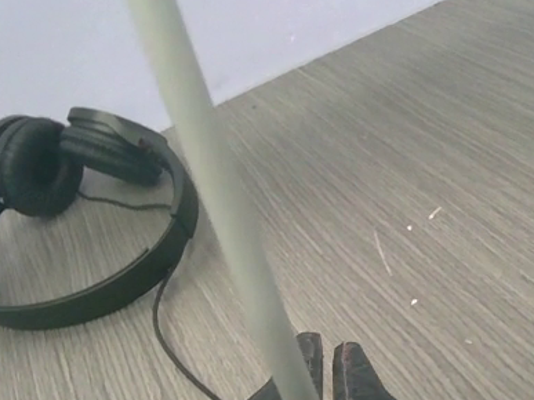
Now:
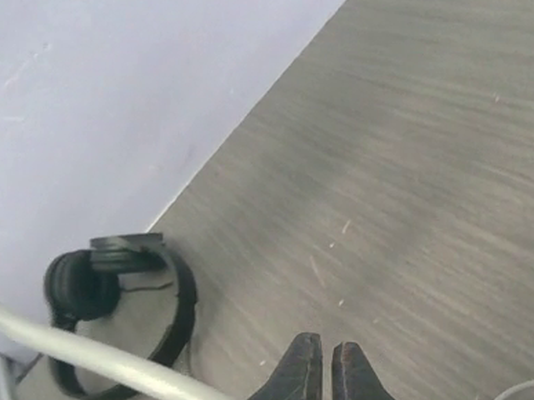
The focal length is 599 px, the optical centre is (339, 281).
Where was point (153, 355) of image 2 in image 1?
[104, 283]
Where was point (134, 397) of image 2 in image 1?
[51, 331]
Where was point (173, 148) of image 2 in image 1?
[201, 67]
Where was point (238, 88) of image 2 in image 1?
[301, 37]
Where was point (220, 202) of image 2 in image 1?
[252, 136]
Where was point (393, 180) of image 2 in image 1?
[514, 178]
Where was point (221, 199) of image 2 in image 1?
[254, 134]
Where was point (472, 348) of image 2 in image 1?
out of view
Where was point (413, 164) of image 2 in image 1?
out of view
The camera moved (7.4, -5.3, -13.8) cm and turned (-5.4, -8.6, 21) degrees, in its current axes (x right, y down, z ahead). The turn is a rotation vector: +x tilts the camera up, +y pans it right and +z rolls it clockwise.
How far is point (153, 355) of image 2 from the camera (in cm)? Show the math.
Match in image 1: (104, 283)
Lens distortion: small
Corrected for the turn = (104, 283) rotated by (5.4, 8.6, -21) degrees = (207, 293)
Shift in y = 293 − 355 = -62 px
Pixels from centre = 293 − 281 = 12 px
Depth = (focal length × move down − pixels from centre × move ahead) ÷ shift = (599 × (-5.3) − 12 × (-13.8)) ÷ (-62) = (-3174.7 − (-165.6)) ÷ (-62) = -3009.1 ÷ (-62) = 48.5 cm
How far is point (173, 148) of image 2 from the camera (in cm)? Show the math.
Match in image 1: (201, 67)
Lens distortion: small
Corrected for the turn = (201, 67) rotated by (5.4, 8.6, -21) degrees = (211, 59)
Shift in y = 59 − 148 = -89 px
Pixels from centre = 59 − 281 = -222 px
Depth = (focal length × move down − pixels from centre × move ahead) ÷ shift = (599 × (-5.3) − (-222) × (-13.8)) ÷ (-89) = (-3174.7 − 3063.6) ÷ (-89) = -6238.3 ÷ (-89) = 70.1 cm
